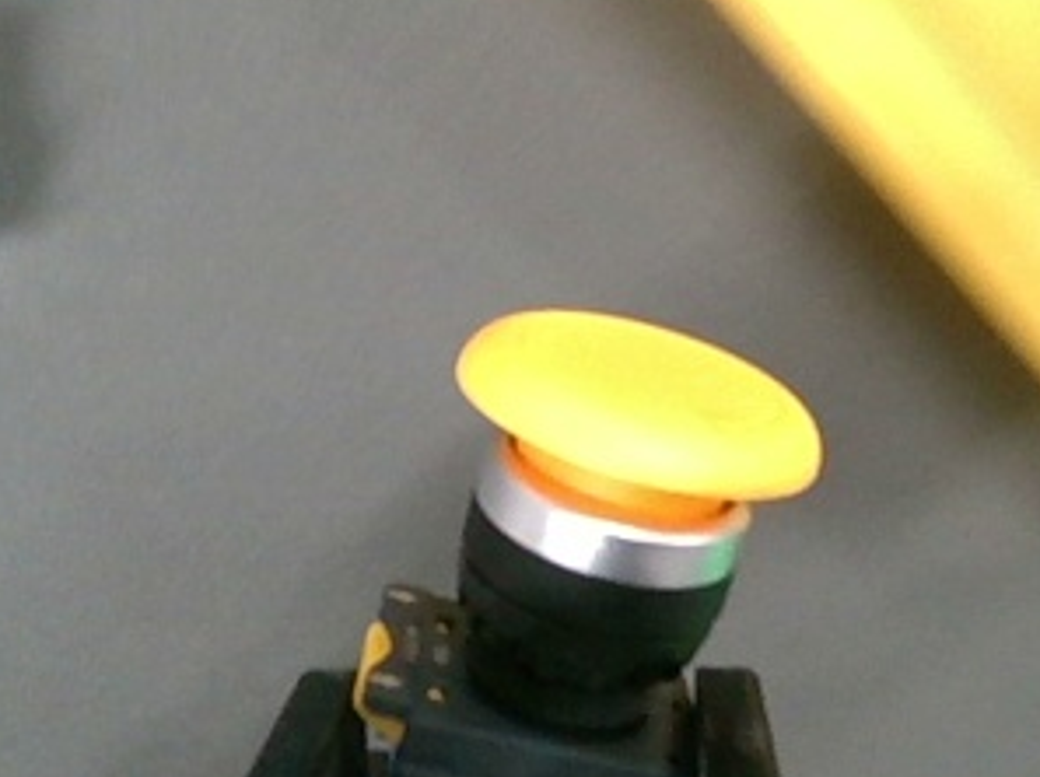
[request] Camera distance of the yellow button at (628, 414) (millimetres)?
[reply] 131 millimetres
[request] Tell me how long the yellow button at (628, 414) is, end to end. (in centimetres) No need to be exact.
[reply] 4 centimetres
